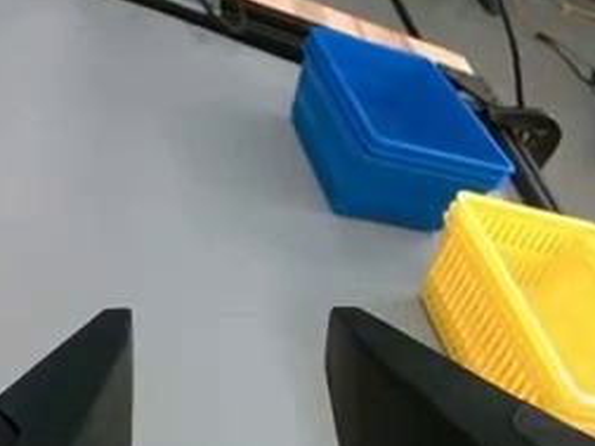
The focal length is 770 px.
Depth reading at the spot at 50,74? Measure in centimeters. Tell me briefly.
Along the camera's viewing axis, the spot at 50,74 is 51.3 cm out.
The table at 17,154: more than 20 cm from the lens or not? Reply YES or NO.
YES
